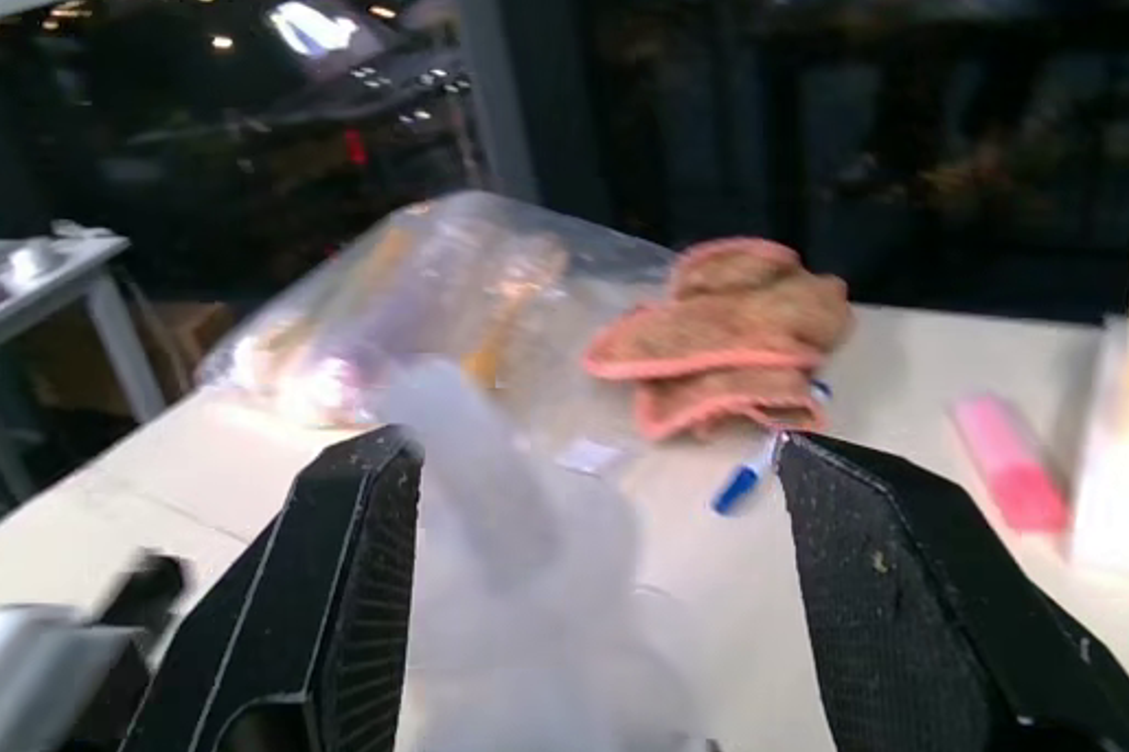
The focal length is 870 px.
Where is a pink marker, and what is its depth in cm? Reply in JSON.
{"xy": [1009, 457], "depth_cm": 44.5}
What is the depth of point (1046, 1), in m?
0.855
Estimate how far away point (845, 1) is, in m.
0.925
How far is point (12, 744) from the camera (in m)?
0.132
